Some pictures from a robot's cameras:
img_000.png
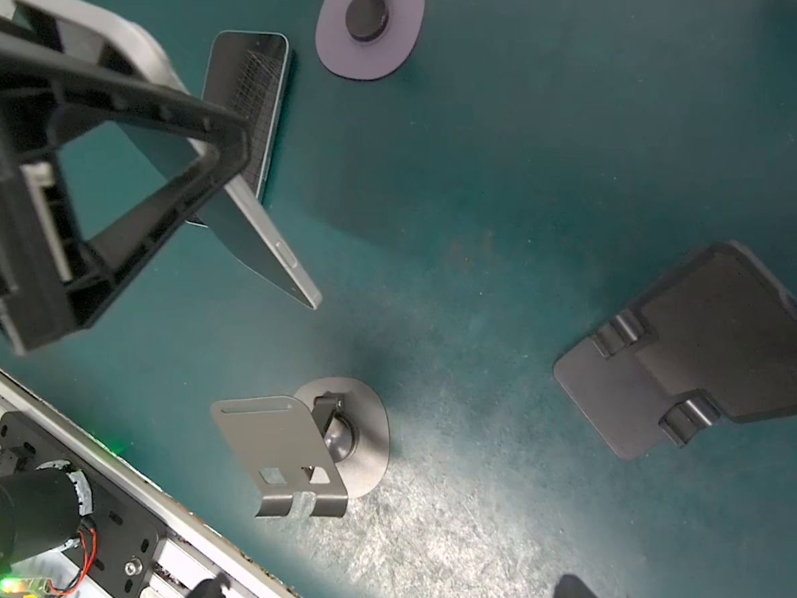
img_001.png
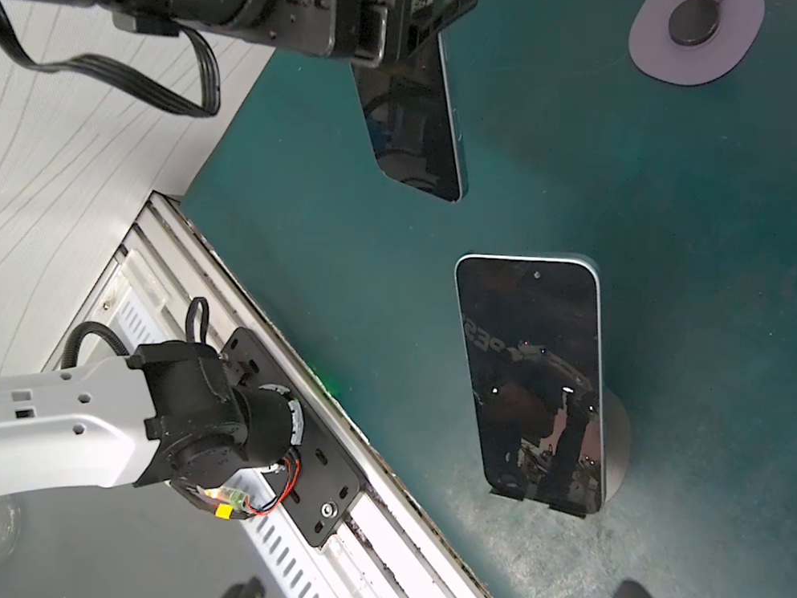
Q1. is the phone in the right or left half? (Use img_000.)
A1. left

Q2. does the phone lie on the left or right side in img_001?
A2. right

